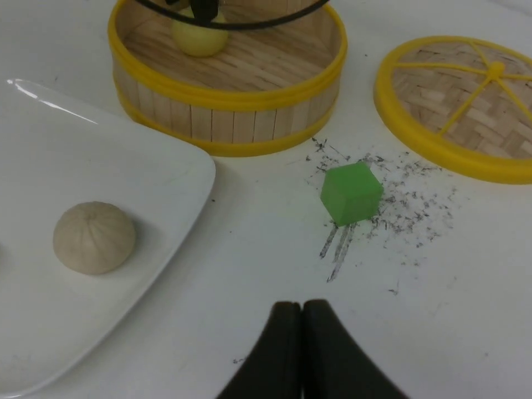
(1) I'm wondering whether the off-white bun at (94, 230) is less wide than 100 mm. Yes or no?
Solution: Yes.
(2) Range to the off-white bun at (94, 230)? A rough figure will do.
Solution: Maybe 329 mm.
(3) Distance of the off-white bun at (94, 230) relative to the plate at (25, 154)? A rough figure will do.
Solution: Around 141 mm.
